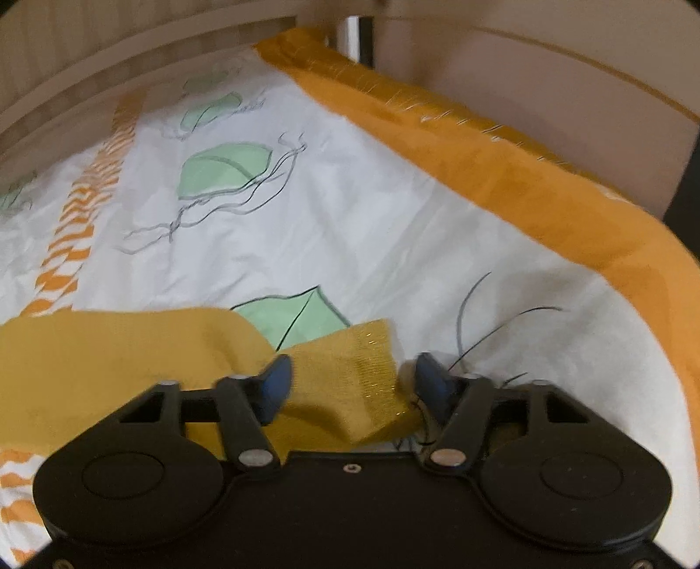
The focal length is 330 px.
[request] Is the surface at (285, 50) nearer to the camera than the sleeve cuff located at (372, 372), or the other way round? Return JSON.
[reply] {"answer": "sleeve cuff located at (372, 372)"}
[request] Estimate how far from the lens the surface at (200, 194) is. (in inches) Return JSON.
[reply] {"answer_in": 11.3}
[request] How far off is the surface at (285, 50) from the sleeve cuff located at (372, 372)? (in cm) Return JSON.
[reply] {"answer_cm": 80.6}
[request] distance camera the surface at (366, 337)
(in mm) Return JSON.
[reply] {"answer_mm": 152}
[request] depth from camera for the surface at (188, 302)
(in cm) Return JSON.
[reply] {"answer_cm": 20.6}
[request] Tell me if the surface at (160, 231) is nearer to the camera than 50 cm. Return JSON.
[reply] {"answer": true}
